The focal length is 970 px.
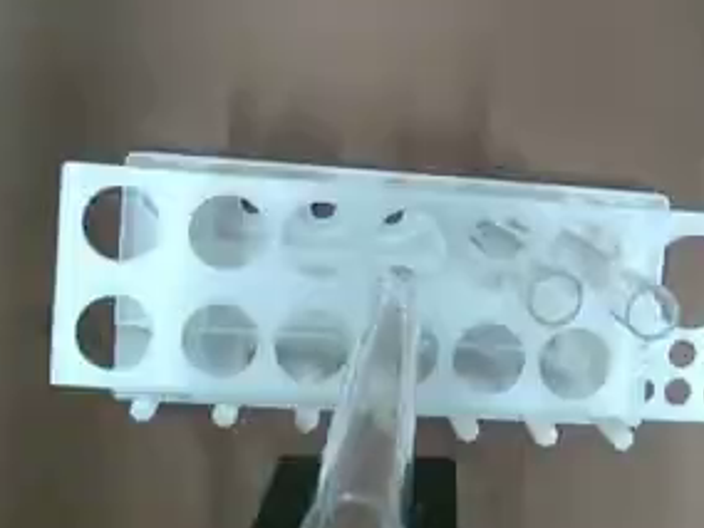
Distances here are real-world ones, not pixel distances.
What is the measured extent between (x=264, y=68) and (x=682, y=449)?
239 millimetres

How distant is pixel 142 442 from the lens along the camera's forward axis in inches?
15.94

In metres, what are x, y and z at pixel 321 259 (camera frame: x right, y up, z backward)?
(-0.009, 0.002, -0.299)

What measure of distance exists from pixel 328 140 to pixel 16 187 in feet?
0.41

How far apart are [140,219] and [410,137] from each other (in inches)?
5.09

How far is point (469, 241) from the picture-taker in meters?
0.30

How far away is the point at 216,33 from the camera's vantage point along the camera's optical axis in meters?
0.38

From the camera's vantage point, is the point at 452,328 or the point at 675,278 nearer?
the point at 452,328

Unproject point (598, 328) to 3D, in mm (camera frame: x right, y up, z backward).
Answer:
(78, -20, -302)

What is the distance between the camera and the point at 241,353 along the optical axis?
30.7cm

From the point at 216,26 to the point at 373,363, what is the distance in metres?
0.23

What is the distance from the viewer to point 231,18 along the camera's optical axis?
37.9 cm

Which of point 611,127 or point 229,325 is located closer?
point 229,325

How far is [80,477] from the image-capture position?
1.334ft

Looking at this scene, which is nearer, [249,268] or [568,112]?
[249,268]

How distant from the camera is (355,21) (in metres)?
0.38

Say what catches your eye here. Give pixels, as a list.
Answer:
- test tube rack (410, 298)

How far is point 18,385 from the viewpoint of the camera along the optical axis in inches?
15.75
